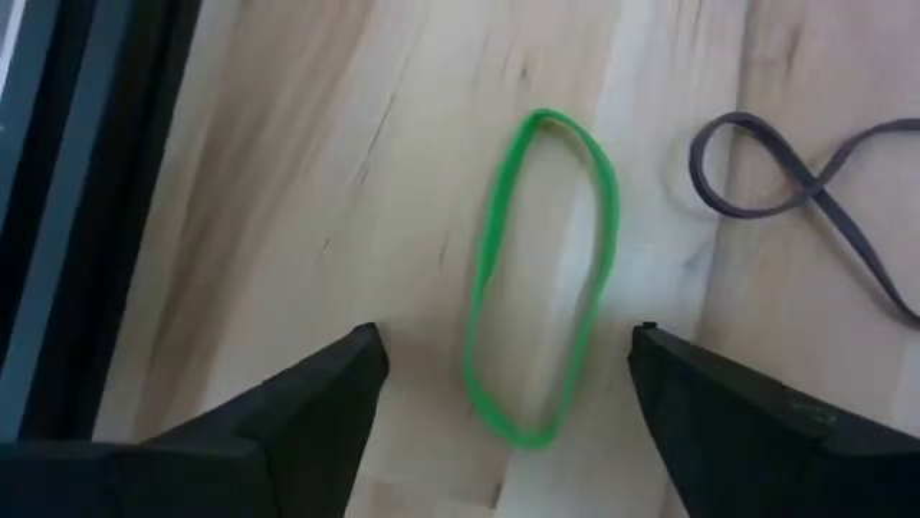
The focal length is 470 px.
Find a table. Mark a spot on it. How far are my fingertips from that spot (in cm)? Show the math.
Where the fingertips would meet: pixel (507, 345), depth ≈ 11.0 cm
Table: pixel (332, 173), depth ≈ 10.5 cm
Ahead = object depth - fingertip depth = 10.5 - 11.0 = -0.5 cm
Right of the fingertips ≈ -4.0 cm
Down from the fingertips ≈ -4.0 cm
Distance = sqrt(ahead^2 + right^2 + down^2) = sqrt((-0.5)^2 + (-4.0)^2 + (-4.0)^2) = 5.7 cm
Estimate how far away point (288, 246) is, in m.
0.105
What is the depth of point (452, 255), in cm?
10.6
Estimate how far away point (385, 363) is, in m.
0.105
